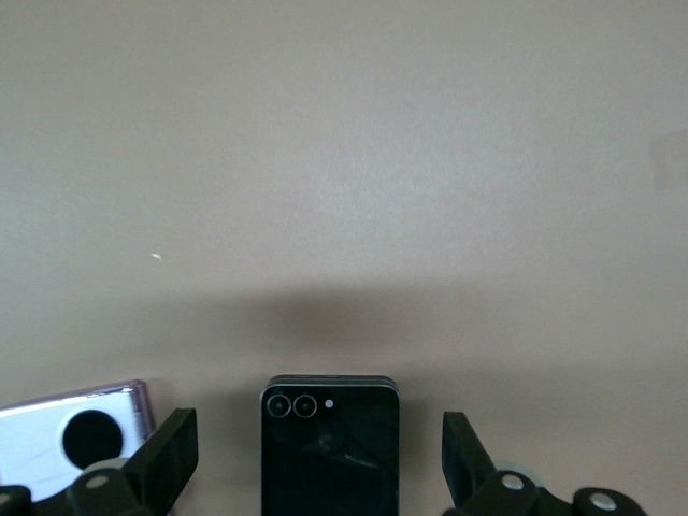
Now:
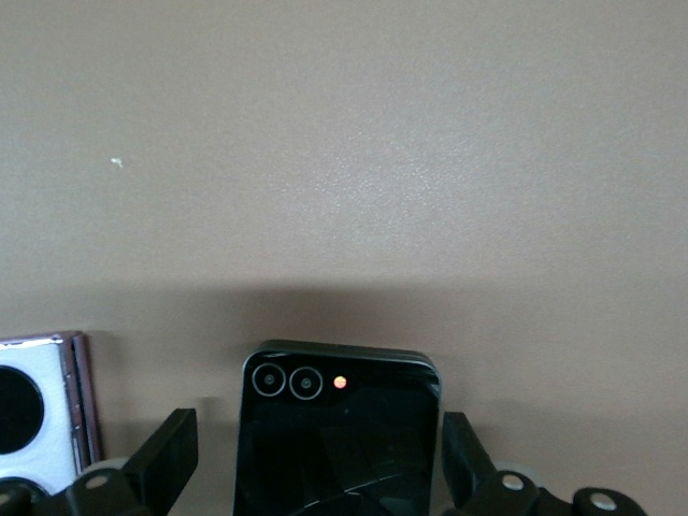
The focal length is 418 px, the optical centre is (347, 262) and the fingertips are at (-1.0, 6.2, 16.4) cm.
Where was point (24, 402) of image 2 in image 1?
[109, 434]
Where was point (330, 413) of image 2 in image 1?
[324, 425]
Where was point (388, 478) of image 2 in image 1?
[370, 480]
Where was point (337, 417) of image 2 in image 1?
[329, 428]
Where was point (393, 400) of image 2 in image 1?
[368, 414]
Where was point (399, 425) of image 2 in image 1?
[373, 431]
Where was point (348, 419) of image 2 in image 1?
[337, 429]
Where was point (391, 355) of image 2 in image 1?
[363, 381]
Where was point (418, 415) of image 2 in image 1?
[386, 426]
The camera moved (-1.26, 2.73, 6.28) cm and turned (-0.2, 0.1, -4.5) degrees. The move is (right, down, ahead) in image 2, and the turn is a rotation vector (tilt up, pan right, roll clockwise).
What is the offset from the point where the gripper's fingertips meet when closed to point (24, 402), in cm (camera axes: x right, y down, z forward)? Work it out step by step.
Same point in image 1: (109, 434)
Lens distortion: small
With the camera's turn undone = (109, 434) rotated by (0.2, -0.1, 4.5) degrees = (96, 413)
Shift in x = 96 - 24 = 72 px
Pixels from centre = 96 - 347 = -251 px
Depth = (focal length * move right - pixels from centre * move ahead) / shift = (418 * (-1.26) - (-251) * 6.28) / 72 = (-526.68 - (-1576.28)) / 72 = 1049.6 / 72 = 14.6 cm
Right of the camera = (x - centre x) * depth / focal length = (24 - 347) * 14.6 / 418 = -11.3 cm
Down from the camera = (y - centre y) * depth / focal length = (402 - 262) * 14.6 / 418 = 4.9 cm
From the fingertips = (right, down, depth) - fingertips = (-11.3, 4.9, 14.6) - (-1.0, 6.2, 16.4) = (-10.3, -1.3, -1.8) cm
Is that point where the fingertips would close? no
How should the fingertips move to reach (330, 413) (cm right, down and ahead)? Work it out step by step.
Same point in image 1: (324, 425)
Lens distortion: small
With the camera's turn undone = (324, 425) rotated by (0.2, -0.1, 4.5) degrees = (311, 421)
Shift in x = 311 - 330 = -19 px
Pixels from centre = 311 - 347 = -36 px
Depth = (focal length * move right - pixels from centre * move ahead) / shift = (418 * (-1.26) - (-36) * 6.28) / (-19) = (-526.68 - (-226.08)) / (-19) = -300.6 / (-19) = 15.8 cm
Right of the camera = (x - centre x) * depth / focal length = (330 - 347) * 15.8 / 418 = -0.6 cm
Down from the camera = (y - centre y) * depth / focal length = (413 - 262) * 15.8 / 418 = 5.7 cm
From the fingertips = (right, down, depth) - fingertips = (-0.6, 5.7, 15.8) - (-1.0, 6.2, 16.4) = (0.4, -0.5, -0.6) cm
Is that point where the fingertips would close? yes
